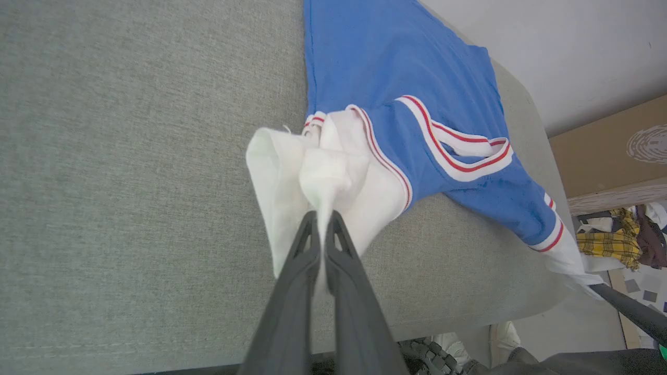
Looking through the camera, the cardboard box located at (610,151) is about 78 centimetres away.
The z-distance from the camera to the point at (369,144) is 18 centimetres.
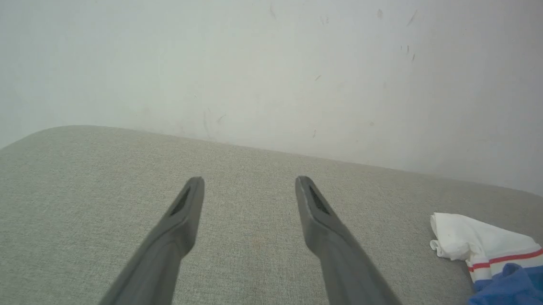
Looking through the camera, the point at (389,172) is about 45 centimetres away.
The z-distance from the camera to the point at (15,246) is 19 centimetres.
